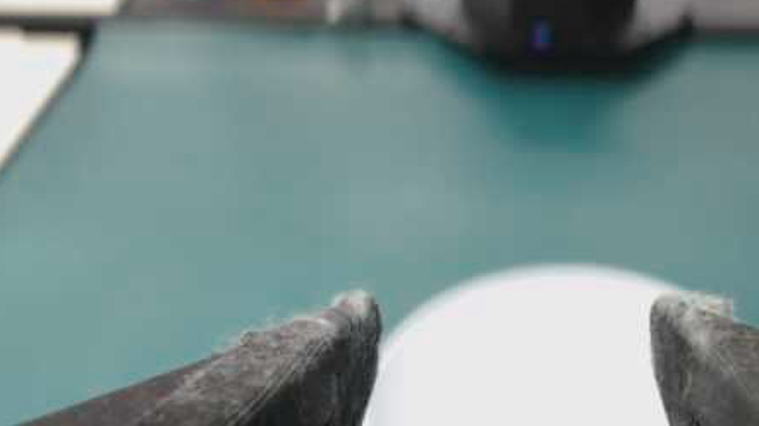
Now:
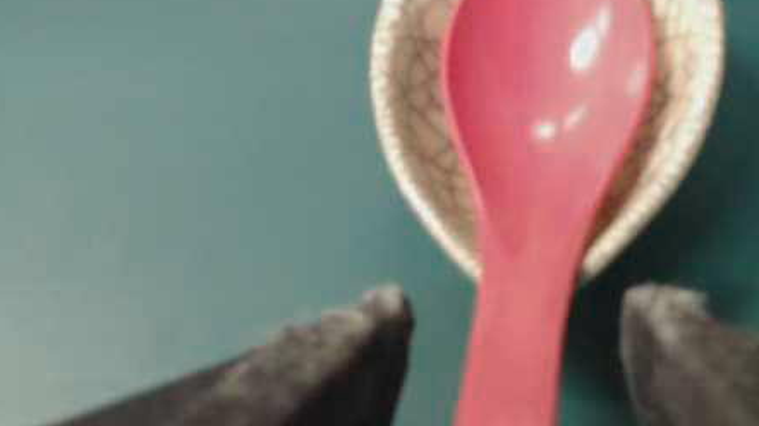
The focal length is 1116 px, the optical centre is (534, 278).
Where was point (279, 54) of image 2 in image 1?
out of view
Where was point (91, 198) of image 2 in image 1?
out of view
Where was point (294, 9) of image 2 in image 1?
out of view
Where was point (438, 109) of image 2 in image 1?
out of view
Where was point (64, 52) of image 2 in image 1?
out of view
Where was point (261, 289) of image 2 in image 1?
out of view
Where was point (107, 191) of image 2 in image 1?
out of view
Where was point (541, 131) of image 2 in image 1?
out of view
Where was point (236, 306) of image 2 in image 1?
out of view
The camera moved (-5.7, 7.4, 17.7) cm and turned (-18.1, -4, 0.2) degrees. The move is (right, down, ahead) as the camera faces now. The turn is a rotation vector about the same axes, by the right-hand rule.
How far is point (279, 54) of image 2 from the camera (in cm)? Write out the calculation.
In image 1: out of view, so can't triangulate
Estimated depth ≈ 23.7 cm
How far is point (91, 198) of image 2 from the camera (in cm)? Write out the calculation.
In image 1: out of view, so can't triangulate
Estimated depth ≈ 21.7 cm
